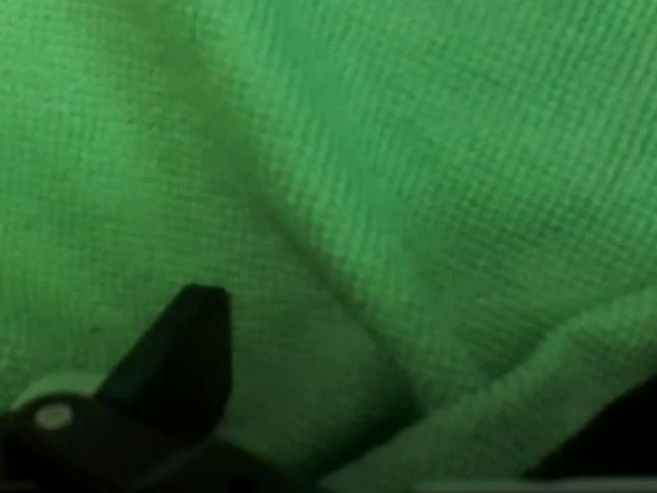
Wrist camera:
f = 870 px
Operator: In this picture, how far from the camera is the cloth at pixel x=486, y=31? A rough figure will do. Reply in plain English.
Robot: Roughly 142 mm.
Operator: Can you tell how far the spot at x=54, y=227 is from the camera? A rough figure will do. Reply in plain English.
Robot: The camera is 155 mm from the spot at x=54, y=227.
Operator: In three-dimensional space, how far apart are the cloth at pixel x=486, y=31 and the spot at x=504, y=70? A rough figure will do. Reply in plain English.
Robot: Close to 7 mm.
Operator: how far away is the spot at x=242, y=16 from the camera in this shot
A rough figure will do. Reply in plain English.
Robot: 143 mm.
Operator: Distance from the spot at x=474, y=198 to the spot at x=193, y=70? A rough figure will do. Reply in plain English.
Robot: Estimated: 52 mm.
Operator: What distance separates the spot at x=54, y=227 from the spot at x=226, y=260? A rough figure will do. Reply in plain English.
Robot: About 32 mm apart.
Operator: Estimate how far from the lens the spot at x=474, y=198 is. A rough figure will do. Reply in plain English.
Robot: 146 mm or so.
